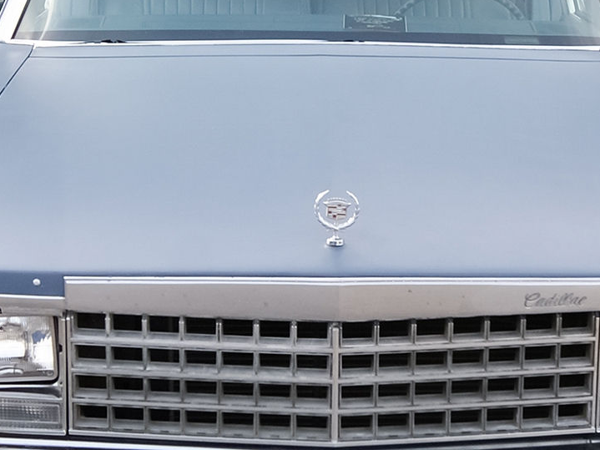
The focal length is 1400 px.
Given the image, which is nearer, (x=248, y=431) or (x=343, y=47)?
(x=248, y=431)

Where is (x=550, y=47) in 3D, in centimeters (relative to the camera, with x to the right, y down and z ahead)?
(67, -47, 374)

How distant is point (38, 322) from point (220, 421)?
0.37m

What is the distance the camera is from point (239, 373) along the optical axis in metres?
2.47

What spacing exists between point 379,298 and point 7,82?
1410mm

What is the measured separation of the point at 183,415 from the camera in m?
2.52

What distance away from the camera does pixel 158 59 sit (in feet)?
11.6

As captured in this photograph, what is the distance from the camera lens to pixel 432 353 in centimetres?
251

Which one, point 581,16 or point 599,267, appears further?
point 581,16

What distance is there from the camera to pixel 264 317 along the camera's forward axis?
2.42 metres

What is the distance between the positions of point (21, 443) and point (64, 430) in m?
0.08

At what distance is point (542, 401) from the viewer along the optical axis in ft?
8.30

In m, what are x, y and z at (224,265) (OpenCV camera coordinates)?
(-0.13, 0.07, 2.45)

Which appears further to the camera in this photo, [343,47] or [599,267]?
[343,47]

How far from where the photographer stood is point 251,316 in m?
2.43

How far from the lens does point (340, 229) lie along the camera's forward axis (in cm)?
252

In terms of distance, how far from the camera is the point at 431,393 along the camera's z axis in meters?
2.52

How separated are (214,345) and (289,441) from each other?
0.22 metres

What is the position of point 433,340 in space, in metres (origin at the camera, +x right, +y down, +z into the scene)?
(0.24, 0.20, 2.47)

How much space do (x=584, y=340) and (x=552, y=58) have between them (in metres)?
1.31

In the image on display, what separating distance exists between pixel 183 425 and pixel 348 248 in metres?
0.44
